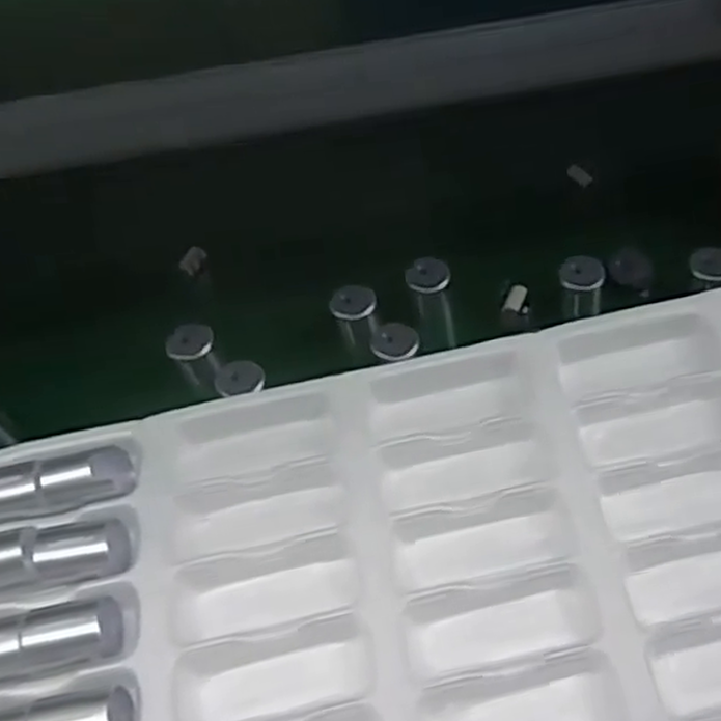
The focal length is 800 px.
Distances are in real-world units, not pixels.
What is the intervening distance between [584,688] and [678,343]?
0.197 metres

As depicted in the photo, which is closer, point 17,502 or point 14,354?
point 17,502

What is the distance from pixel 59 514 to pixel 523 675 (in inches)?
10.03

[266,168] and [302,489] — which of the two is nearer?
[302,489]

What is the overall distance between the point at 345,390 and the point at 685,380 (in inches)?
7.48

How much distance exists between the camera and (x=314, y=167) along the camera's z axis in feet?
2.319

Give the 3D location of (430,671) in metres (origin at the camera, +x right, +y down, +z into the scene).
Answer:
(0.034, 0.148, 0.365)

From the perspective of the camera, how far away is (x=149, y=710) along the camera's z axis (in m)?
0.377

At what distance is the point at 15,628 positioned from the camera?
1.337 ft

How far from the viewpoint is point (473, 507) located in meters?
0.405

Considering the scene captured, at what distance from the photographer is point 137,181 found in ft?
2.362

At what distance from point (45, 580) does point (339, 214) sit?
388 mm

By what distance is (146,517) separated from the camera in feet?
1.441

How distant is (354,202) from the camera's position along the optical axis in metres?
0.698

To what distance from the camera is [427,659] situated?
0.369 m

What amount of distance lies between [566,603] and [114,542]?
0.232 meters

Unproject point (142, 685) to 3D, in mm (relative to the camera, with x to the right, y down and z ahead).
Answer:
(-98, 153, 384)

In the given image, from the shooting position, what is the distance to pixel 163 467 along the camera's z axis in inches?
17.93

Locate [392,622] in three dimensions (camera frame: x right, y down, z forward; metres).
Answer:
(0.017, 0.128, 0.379)

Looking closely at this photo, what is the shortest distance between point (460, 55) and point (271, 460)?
470 millimetres
